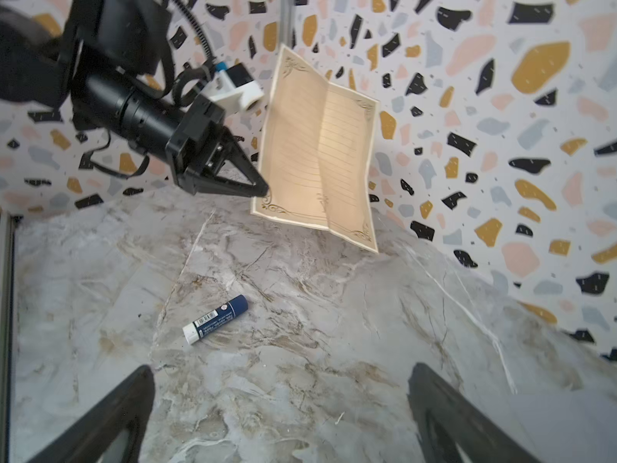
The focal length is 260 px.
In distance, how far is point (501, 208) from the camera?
517 millimetres

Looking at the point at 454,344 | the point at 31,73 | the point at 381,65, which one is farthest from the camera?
the point at 381,65

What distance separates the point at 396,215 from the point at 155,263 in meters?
0.557

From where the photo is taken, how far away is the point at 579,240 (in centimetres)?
45.6

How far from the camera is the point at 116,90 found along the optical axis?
22.9 cm

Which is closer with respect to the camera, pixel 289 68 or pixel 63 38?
pixel 63 38

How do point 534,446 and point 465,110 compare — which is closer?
point 534,446

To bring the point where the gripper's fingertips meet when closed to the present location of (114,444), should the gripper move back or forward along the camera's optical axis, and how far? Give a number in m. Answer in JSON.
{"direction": "back", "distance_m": 0.024}

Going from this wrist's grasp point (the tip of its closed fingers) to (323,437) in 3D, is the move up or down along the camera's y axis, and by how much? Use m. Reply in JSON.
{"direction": "down", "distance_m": 0.175}

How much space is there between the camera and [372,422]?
32.9 cm

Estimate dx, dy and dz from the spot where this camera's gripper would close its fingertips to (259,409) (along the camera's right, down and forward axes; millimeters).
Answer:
(-51, 155, 222)

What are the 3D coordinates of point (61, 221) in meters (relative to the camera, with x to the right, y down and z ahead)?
(-0.527, -0.020, 0.501)

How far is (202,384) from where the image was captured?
32.5 centimetres

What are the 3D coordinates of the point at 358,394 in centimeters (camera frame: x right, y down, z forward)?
(6.2, 19.9, 35.0)

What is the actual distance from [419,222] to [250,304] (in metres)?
0.438

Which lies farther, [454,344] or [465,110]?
[465,110]

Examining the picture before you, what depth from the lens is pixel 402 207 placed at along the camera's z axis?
2.172ft

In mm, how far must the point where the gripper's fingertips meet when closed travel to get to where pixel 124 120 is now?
266

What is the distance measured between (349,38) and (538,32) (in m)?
0.349

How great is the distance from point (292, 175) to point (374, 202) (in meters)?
0.421

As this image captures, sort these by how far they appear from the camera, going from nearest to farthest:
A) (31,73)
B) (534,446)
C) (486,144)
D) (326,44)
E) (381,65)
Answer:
1. (31,73)
2. (534,446)
3. (486,144)
4. (381,65)
5. (326,44)

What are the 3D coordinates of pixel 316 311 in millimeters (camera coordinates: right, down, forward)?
(10, 123, 434)

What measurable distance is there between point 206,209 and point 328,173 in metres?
0.349

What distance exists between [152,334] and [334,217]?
30.6 centimetres

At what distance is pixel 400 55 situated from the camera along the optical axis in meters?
0.554

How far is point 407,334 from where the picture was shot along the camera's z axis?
0.429 metres

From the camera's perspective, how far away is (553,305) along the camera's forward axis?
50.6 centimetres
